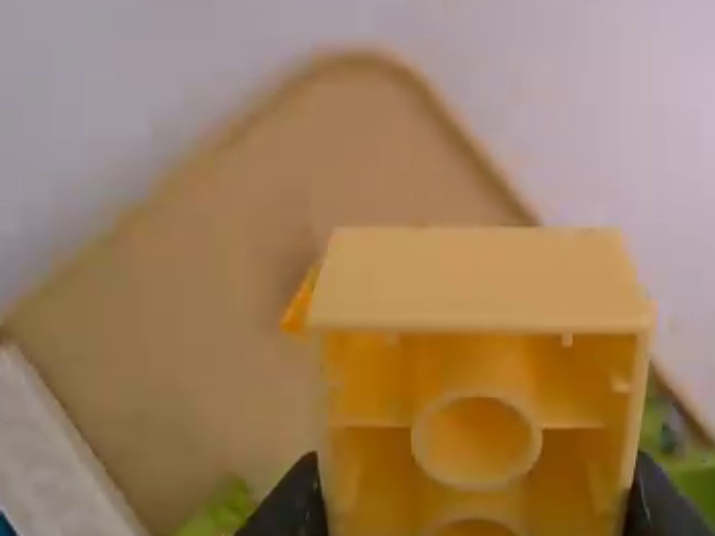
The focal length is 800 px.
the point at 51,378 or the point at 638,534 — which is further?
the point at 51,378

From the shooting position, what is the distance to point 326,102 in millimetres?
278

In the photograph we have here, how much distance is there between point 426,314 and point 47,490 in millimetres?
249

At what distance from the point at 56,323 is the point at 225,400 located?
65mm

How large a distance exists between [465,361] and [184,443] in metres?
0.236

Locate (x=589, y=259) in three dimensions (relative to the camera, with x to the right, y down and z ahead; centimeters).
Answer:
(2.5, -0.1, 8.3)

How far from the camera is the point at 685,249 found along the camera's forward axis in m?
0.275

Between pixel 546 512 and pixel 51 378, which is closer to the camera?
pixel 546 512

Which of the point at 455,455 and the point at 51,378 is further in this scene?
the point at 51,378

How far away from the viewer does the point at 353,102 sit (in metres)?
0.277

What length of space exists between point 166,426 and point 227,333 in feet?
0.131

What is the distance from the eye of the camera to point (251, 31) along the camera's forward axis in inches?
11.01

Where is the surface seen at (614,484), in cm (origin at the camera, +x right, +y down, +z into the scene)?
(2.7, 2.2, 8.1)

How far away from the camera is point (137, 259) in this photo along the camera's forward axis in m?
0.290

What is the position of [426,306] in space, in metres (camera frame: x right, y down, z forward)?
(0.007, 0.004, 0.076)

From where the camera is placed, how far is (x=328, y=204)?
0.282 meters

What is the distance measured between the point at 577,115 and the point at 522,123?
0.065ft

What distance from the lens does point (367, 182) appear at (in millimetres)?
280

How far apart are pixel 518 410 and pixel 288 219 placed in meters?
0.213

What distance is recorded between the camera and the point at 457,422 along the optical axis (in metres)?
0.083

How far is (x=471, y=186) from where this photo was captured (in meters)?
0.277
